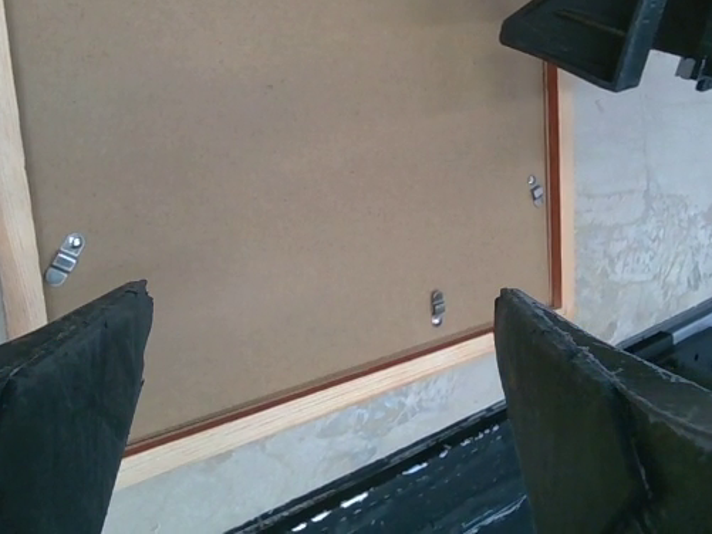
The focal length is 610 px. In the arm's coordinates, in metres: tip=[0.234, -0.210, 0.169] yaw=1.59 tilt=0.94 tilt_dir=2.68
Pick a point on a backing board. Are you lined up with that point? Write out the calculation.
Backing board: pixel (282, 107)
Spot straight below the gripper: (155, 239)
Offset right in the picture ≈ 0.062 m
Offset up in the picture ≈ 0.063 m
Picture right, in the arm's axes = (cos(yaw), sin(yaw)) = (cos(1.59), sin(1.59)) = (-0.019, 1.000)
Picture up, in the arm's axes = (-sin(yaw), cos(yaw)) = (-1.000, -0.019)
Move = offset right × picture right + offset up × picture up = 0.062 × (-0.019, 1.000) + 0.063 × (-1.000, -0.019) = (-0.064, 0.061) m
Goal = tip + move = (0.234, -0.210) + (-0.064, 0.061) = (0.170, -0.149) m
Length of the move = √((-0.064)² + 0.061²) = 0.088 m
Lined up (within 0.02 m)? 0.088 ≥ 0.02, so no
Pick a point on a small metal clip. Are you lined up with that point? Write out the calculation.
Small metal clip: pixel (64, 263)
Spot straight below the gripper: (155, 239)
Offset right in the picture ≈ -0.038 m
Offset up in the picture ≈ -0.008 m
Picture right, in the arm's axes = (cos(yaw), sin(yaw)) = (cos(1.59), sin(1.59)) = (-0.019, 1.000)
Picture up, in the arm's axes = (-sin(yaw), cos(yaw)) = (-1.000, -0.019)
Move = offset right × picture right + offset up × picture up = -0.038 × (-0.019, 1.000) + (-0.008) × (-1.000, -0.019) = (0.009, -0.038) m
Goal = tip + move = (0.234, -0.210) + (0.009, -0.038) = (0.243, -0.248) m
Length of the move = √(0.009² + (-0.038)²) = 0.039 m
Lined up (within 0.02 m)? 0.039 ≥ 0.02, so no
